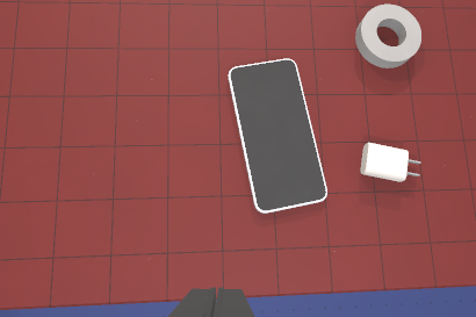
Operator: the move, not forward, that aims the claw at the surface at (275, 172)?
Robot: Roughly 1.4 in right and 0.1 in up.
Operator: What forward distance along the approach axis separates the fingertips from the surface at (389, 7)?
Robot: I'd say 13.8 in.
Operator: In the gripper's frame of reference, is the plug at (386, 161) up or down from the jaws' axis, and how much?
Robot: About 0.5 in up.
Operator: Quick sanity check: is the phone at (276, 136) closer than 20 in to the end effector tips?
Robot: yes
Operator: Please report the up or down distance, in the wrist camera image, between the gripper's pointing line and the roll of tape at (395, 22).
Robot: Jog 6.1 in up.
Operator: How much more forward travel do the fingers need to be level with the roll of tape at (395, 22)?
Robot: 13.8 in.
